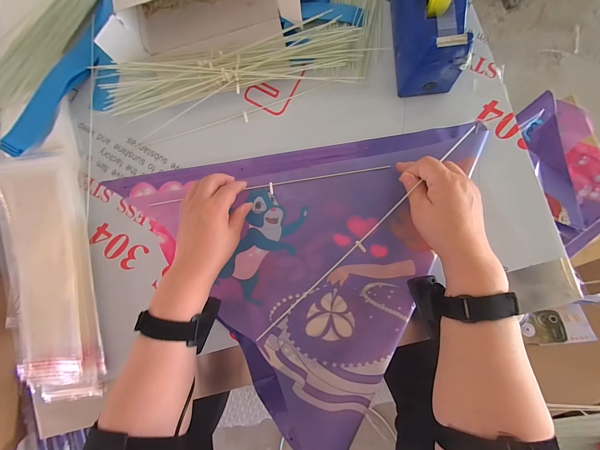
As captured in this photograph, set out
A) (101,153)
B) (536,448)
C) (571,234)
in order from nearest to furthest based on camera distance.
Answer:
(536,448) → (101,153) → (571,234)

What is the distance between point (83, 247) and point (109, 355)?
165mm

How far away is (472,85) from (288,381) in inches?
19.15

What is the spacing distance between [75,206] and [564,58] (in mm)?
1253

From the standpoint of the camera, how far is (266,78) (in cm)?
39.8

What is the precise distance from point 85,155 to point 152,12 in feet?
0.816

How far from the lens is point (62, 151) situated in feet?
1.378

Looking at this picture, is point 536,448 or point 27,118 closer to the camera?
point 536,448

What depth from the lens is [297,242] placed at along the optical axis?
1.299 feet

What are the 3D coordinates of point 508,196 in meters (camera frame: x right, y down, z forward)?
(0.285, -0.039, 0.374)

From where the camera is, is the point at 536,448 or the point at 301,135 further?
the point at 301,135

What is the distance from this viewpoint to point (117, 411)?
263 mm

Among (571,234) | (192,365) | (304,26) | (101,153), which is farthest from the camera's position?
(571,234)

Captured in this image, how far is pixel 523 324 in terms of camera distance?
28.19 inches

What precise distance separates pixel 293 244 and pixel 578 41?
105.7cm

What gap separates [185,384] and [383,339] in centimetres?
24.4

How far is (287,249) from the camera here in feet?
1.300

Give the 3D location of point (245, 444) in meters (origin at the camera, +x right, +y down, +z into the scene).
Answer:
(-0.159, 0.646, 0.807)

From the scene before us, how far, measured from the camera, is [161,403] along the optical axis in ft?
0.909

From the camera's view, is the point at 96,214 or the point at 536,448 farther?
the point at 96,214

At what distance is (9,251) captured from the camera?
42.5 cm

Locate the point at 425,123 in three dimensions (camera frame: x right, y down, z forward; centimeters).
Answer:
(17.9, -14.5, 39.1)

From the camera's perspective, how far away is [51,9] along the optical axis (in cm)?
44.2
